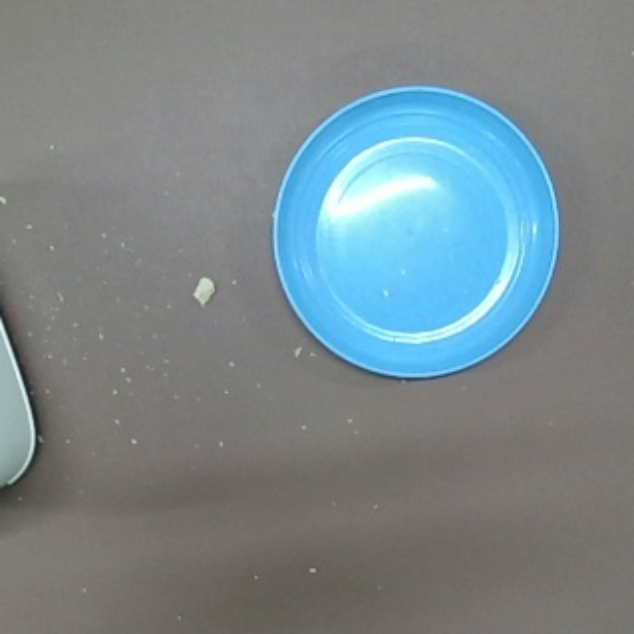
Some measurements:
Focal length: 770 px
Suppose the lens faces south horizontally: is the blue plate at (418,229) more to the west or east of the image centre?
west
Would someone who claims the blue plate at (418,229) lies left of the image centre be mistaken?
yes
